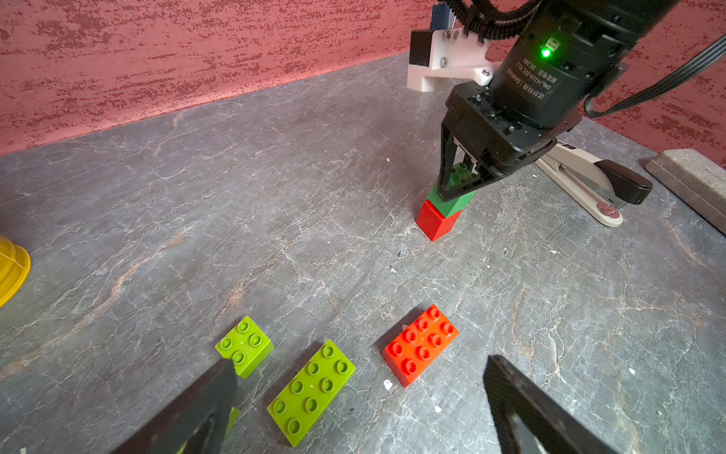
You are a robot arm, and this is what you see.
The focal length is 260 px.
To slide the red oblong brick at pixel [420, 345] away from the lime oblong brick at pixel [311, 392], which way do I push it, left or right, from the camera's view?
A. right B. left
A. right
Which way, right or left, would the lime oblong brick at pixel [311, 392] travel in the picture if someone kicked it straight at the red oblong brick at pixel [420, 345]?
A. right B. left
A. right
